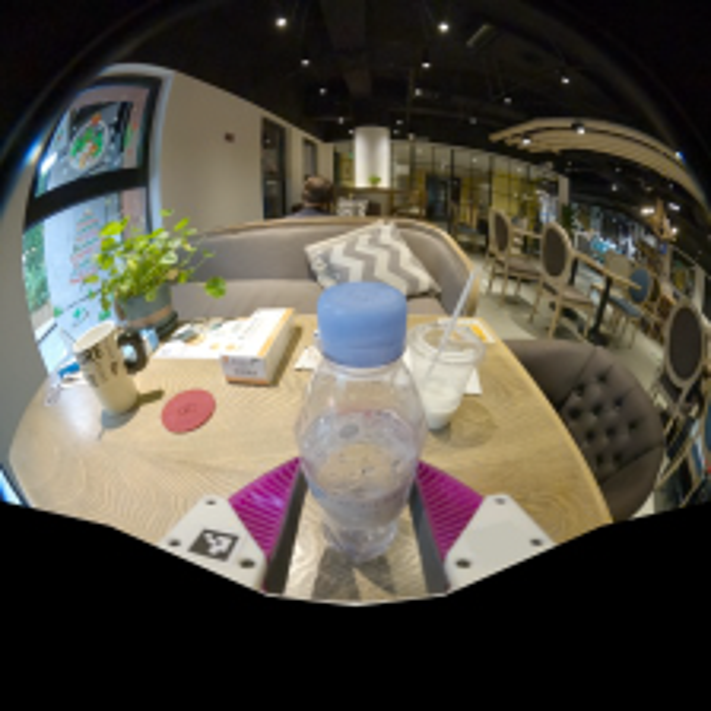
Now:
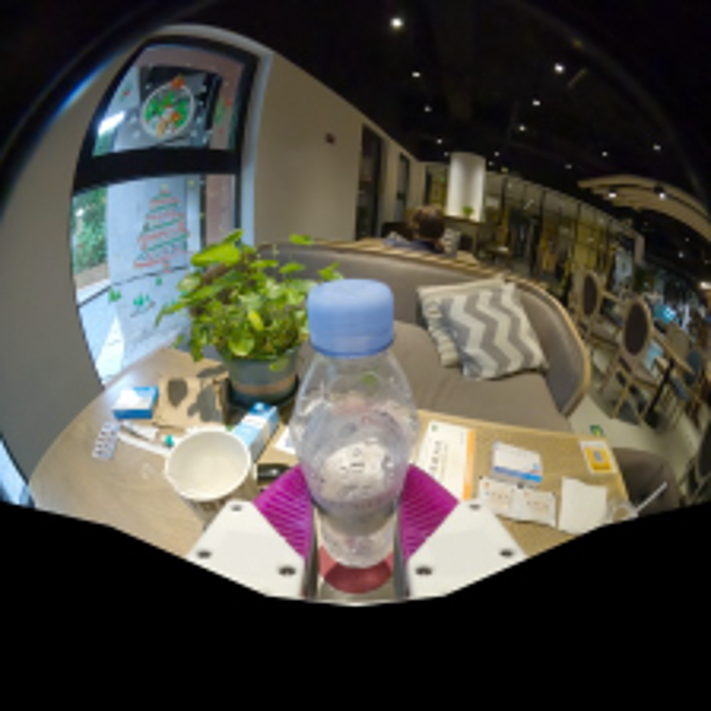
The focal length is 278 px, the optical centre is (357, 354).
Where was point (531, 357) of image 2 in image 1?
[418, 282]
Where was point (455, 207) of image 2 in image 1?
[362, 179]
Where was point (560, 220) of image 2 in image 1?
[477, 176]
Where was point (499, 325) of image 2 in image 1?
[378, 259]
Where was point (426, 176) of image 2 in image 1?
[334, 155]
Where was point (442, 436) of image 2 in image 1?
[262, 315]
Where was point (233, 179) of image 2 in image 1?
[143, 191]
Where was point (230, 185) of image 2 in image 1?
[141, 197]
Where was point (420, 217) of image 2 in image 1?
[309, 186]
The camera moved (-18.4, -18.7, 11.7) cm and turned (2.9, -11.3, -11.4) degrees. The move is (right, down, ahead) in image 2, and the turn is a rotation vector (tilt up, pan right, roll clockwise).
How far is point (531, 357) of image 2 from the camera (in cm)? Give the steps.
In image 1: (418, 282)
Lens distortion: too large to triangulate
Depth by eye ≈ 99.4 cm
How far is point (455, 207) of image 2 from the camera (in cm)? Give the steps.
In image 1: (362, 179)
Lens distortion: too large to triangulate
Depth by eye ≈ 421.0 cm
